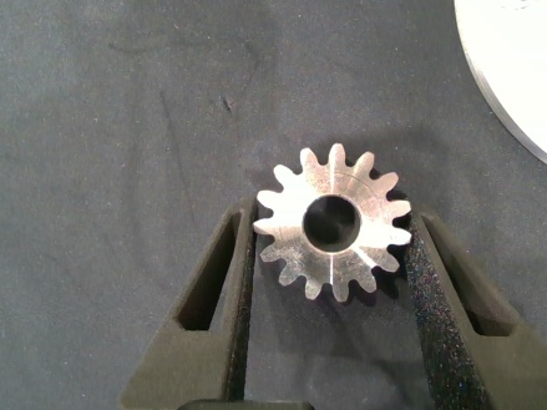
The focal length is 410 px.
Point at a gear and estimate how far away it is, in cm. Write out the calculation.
Location: (332, 228)
Opposite edges: (332, 147), (332, 288)
Apparent size = 288 - 147 = 141 px
Physical size ≈ 4.0 cm
Distance from the camera = focal length · physical size / apparent size = 410 · 4.0 / 141 = 11.6 cm
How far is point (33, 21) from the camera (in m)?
0.134
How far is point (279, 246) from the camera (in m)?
0.115
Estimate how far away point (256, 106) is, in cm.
13.1
